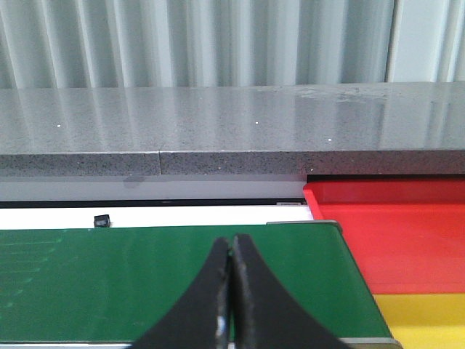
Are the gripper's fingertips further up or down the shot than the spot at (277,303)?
up
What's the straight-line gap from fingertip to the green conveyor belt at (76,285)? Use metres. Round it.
~0.23 m
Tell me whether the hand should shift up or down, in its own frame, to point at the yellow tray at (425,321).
down
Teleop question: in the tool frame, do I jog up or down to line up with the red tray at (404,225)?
down
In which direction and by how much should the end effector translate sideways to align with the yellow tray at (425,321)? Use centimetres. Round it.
right: 17 cm
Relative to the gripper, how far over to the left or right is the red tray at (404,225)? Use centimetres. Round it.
right: 23 cm
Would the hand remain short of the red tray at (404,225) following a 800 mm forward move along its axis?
no
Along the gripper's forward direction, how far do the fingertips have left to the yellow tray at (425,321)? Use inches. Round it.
~6 in
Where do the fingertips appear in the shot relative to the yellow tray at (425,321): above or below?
above
